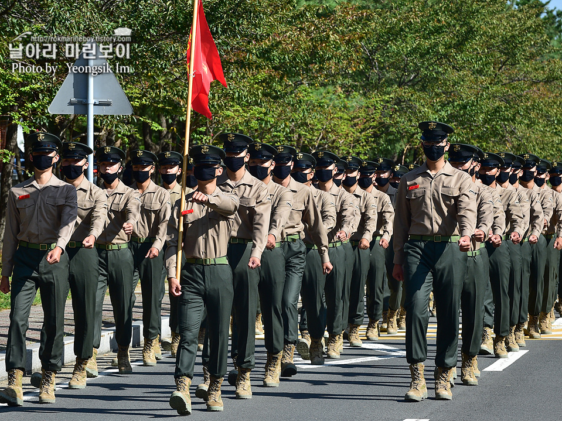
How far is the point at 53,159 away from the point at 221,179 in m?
1.74

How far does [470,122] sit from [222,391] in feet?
134

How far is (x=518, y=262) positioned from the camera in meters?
21.7

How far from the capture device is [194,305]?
572 inches

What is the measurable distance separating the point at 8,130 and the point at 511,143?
26.2 m

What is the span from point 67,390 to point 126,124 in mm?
18899

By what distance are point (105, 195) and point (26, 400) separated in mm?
2457

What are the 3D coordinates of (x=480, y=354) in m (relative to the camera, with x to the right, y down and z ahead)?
(2.35, 1.70, 21.01)

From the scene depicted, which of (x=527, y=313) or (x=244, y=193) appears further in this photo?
(x=527, y=313)

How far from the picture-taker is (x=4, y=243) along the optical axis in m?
15.4

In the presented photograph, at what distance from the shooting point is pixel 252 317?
611 inches

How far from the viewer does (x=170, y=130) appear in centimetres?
4241

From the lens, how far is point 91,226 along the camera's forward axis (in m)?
16.6

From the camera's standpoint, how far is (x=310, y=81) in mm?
42467

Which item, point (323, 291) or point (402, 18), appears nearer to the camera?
point (323, 291)

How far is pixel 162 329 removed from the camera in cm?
2349

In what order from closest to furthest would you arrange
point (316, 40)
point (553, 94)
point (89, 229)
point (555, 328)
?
point (89, 229)
point (555, 328)
point (316, 40)
point (553, 94)

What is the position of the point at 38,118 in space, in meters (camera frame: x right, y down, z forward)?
(-3.97, -1.51, 29.20)

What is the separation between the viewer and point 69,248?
1682 centimetres

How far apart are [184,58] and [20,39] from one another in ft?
17.9

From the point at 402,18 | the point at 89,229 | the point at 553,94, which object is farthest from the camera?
the point at 553,94

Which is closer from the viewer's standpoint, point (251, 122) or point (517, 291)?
point (517, 291)

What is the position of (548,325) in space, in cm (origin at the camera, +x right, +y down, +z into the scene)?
(378, 162, 2507)
